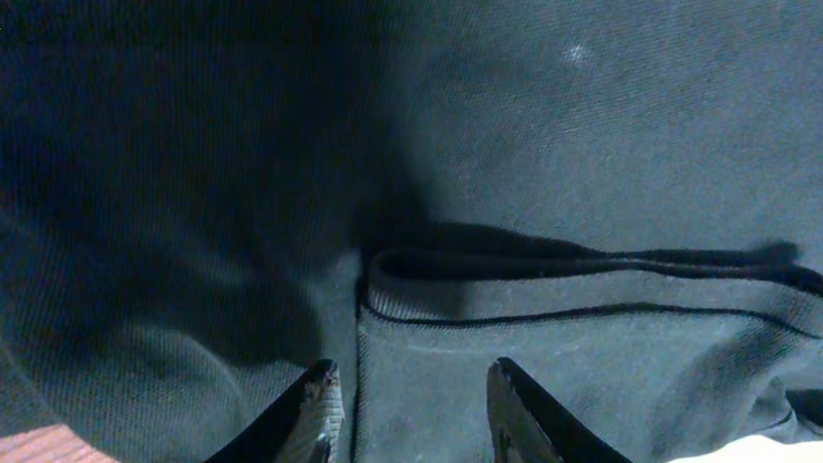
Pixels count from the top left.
Q1. Where's the black fabric @ (250, 143) relative to the claw, left or right? Tell me briefly.
A1. Left, as far as I can tell.

Q2. Tell me the along-axis distance from the gripper's tips to the black fabric @ (250, 143). Report lengths in cm. Tell me briefly.
A2. 2.3 cm or so.

Q3. My hand camera: how far up or down to the black fabric @ (250, 143) from my aim, in cm? Answer in a sentence.
A3. I'd say 4.9 cm up.

